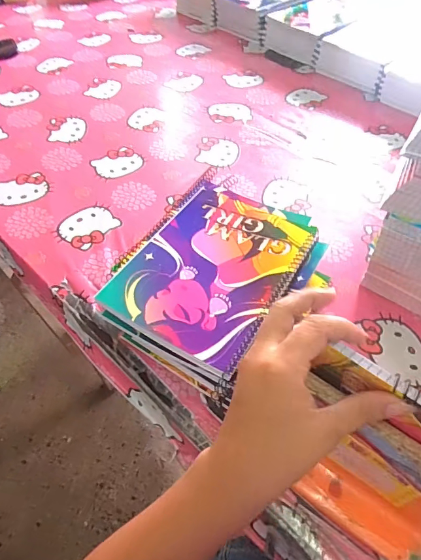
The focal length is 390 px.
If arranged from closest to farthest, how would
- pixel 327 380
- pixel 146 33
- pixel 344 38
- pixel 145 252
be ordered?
pixel 327 380
pixel 145 252
pixel 344 38
pixel 146 33

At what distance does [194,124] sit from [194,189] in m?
0.290

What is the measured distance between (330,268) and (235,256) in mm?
156

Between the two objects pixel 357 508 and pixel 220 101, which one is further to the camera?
pixel 220 101

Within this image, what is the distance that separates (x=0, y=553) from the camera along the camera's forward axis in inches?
41.00

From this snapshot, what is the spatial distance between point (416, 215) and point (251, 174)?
295 mm

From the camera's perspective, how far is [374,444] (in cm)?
27.9

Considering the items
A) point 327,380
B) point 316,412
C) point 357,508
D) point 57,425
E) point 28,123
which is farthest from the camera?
point 57,425

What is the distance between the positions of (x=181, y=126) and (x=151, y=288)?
0.433 m

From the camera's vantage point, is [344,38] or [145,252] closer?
[145,252]

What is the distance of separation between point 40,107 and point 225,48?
45.1 centimetres

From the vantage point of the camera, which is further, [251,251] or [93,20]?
[93,20]

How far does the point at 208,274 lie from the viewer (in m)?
0.396

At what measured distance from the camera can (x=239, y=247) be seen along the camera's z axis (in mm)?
419

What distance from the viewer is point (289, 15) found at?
34.88 inches

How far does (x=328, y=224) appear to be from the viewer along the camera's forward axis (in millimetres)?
552

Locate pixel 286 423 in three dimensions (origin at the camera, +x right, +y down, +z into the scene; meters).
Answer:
(0.043, 0.081, 0.221)

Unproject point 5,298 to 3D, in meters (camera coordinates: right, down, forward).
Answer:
(-0.789, 0.072, 1.515)

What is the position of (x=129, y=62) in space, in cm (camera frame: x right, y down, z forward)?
(-18.0, -48.5, 87.8)

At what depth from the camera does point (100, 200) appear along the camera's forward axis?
0.586 metres

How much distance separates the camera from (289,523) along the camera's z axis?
32.4cm

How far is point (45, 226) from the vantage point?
0.546m

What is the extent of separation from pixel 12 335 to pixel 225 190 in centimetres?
131.0
